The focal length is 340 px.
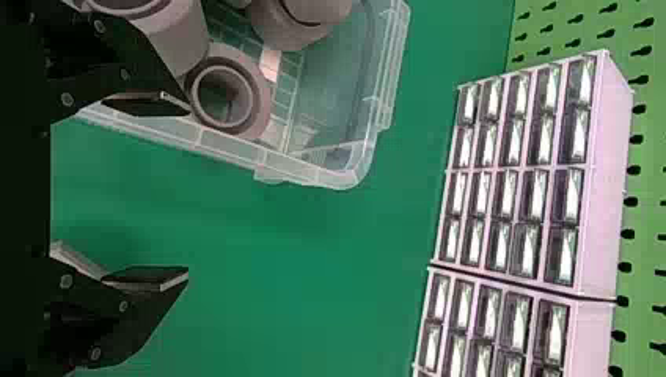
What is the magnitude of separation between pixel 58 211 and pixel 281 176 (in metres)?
0.200

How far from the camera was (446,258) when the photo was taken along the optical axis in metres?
0.564

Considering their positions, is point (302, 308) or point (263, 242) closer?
point (263, 242)

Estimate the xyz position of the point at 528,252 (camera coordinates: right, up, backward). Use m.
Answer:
(0.263, -0.082, -0.457)

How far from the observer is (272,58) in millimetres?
402

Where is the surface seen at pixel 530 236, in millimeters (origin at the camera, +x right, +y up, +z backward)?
(266, -61, -459)

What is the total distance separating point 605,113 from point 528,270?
24.2 cm

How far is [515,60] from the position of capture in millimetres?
721

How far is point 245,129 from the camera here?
0.328 m

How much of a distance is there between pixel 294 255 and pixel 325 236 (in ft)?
0.172

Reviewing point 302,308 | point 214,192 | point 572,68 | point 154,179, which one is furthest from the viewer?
point 572,68

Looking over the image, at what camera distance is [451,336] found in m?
0.519

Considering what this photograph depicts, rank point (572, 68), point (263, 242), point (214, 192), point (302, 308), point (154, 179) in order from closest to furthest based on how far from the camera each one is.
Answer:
point (154, 179), point (214, 192), point (263, 242), point (302, 308), point (572, 68)

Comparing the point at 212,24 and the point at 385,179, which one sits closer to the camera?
the point at 212,24

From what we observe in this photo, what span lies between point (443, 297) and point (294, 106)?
378 millimetres

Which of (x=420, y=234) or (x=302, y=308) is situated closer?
(x=302, y=308)

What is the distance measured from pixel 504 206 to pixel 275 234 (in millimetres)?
339

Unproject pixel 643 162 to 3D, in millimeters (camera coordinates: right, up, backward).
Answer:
(470, 44, -511)

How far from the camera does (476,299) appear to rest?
500 mm

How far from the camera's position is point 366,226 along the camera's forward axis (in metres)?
0.502

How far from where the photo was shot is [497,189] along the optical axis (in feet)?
1.719

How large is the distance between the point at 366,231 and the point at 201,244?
0.773 feet

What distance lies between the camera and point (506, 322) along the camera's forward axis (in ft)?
1.516
